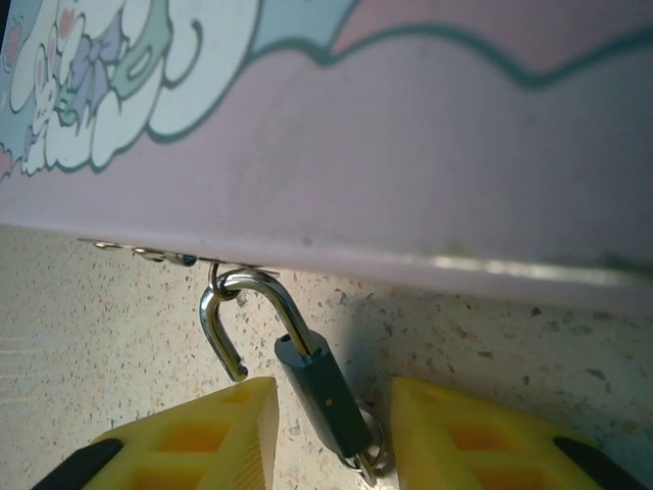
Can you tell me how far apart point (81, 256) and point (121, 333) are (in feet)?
0.29

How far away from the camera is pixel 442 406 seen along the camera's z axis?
0.07 m

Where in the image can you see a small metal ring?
(369,449)

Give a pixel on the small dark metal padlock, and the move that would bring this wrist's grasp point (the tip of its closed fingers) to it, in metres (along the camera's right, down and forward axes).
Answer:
[318, 393], offset (-0.003, -0.004, -0.007)

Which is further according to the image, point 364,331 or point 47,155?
point 364,331

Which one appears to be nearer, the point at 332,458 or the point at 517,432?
the point at 517,432

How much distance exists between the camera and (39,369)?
0.932 feet

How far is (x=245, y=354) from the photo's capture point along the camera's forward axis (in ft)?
0.46

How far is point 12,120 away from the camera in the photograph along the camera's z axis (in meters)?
0.09

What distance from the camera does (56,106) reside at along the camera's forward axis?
68 millimetres

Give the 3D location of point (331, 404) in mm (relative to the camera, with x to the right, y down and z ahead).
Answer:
(1, 34, 87)

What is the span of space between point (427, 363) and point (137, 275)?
16.5cm

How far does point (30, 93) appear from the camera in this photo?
0.08 metres

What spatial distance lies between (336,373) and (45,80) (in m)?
0.08

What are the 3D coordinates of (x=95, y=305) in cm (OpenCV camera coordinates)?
(-13.8, 3.4, 23.6)

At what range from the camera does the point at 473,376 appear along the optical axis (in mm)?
89

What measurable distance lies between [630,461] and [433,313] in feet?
0.15

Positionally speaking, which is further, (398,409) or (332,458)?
(332,458)

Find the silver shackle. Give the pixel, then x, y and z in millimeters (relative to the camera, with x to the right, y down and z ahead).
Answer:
(250,301), at (-28, 19, 143)

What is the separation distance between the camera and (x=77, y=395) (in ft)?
0.76

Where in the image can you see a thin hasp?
(152, 252)
